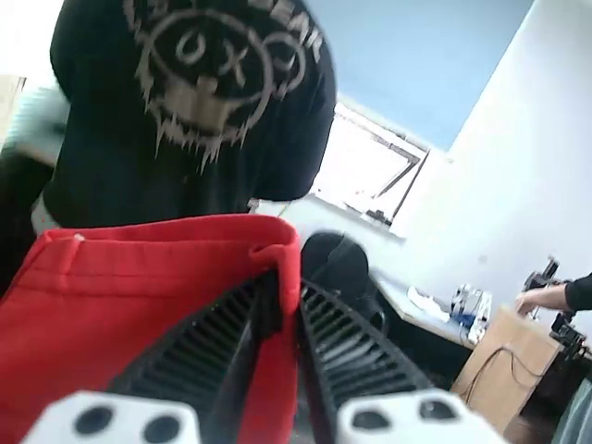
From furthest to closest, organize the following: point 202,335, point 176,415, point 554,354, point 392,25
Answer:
point 392,25, point 554,354, point 202,335, point 176,415

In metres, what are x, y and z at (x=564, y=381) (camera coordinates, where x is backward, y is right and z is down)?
(-1.617, 1.007, 0.617)

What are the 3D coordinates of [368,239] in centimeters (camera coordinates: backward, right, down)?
(-256.2, 39.2, 10.3)

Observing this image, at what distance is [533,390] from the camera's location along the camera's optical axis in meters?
1.60

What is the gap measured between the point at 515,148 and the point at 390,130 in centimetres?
74.5

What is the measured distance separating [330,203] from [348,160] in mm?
275

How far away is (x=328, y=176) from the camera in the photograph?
2.46 meters

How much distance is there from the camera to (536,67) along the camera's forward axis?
7.591ft

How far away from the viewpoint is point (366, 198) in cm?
250.6

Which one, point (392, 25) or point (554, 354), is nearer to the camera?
point (554, 354)

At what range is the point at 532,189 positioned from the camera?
2521mm

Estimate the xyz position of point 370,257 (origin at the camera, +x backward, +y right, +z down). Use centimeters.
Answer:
(-259.1, 40.8, 21.9)

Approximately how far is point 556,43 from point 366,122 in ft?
3.63

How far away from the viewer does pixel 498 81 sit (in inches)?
91.50

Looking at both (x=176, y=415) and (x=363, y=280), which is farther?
(x=363, y=280)

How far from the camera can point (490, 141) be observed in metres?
2.42

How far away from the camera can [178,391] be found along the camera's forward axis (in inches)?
3.33

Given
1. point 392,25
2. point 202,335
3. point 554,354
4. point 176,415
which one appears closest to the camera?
point 176,415

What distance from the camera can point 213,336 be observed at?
101 millimetres

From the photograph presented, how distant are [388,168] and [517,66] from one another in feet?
2.89

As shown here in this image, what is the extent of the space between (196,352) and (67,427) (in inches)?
1.19

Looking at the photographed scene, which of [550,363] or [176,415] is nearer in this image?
[176,415]

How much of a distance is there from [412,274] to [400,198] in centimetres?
49.8
